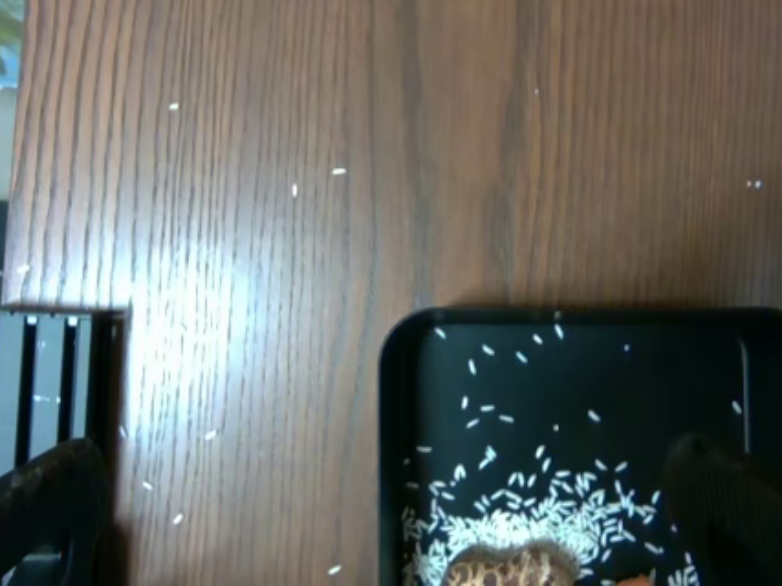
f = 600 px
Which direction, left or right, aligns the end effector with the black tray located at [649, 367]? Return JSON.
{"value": "right"}

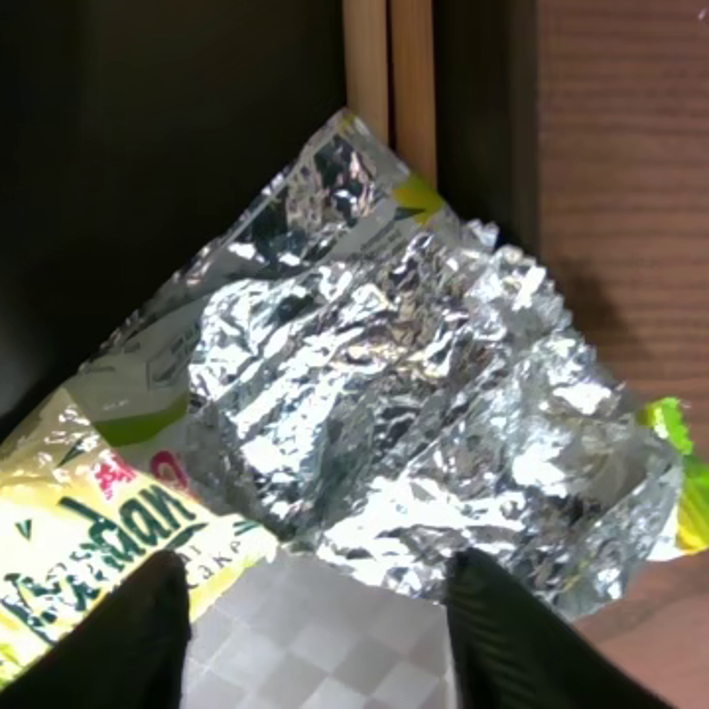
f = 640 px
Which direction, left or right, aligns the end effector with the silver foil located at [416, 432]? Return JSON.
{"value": "right"}

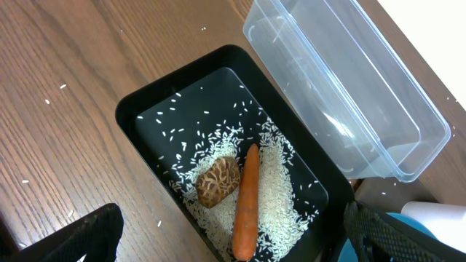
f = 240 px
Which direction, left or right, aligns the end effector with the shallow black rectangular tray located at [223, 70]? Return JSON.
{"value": "left"}

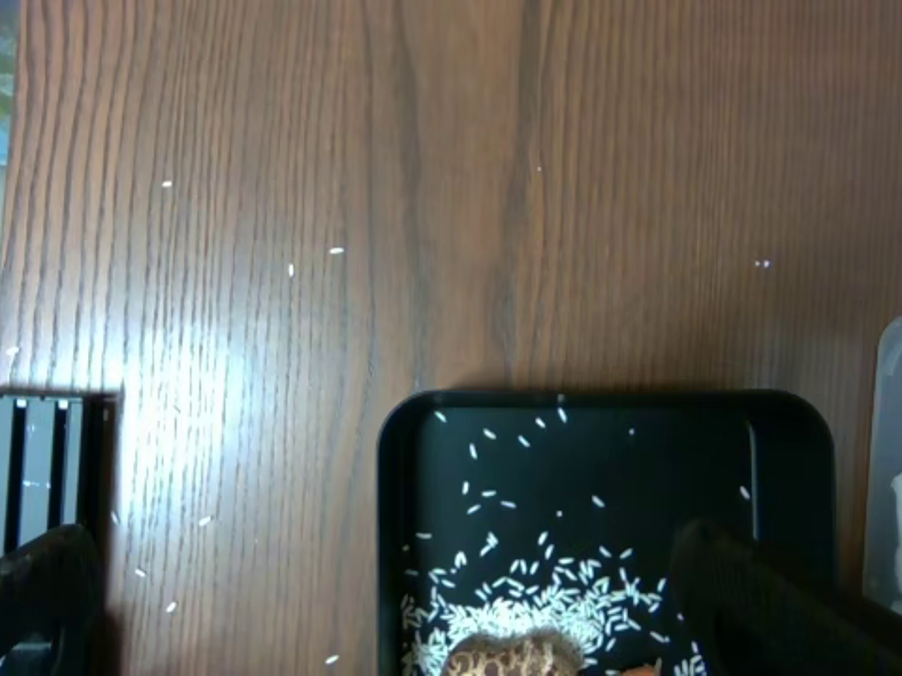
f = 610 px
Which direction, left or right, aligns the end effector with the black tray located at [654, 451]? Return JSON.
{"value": "right"}

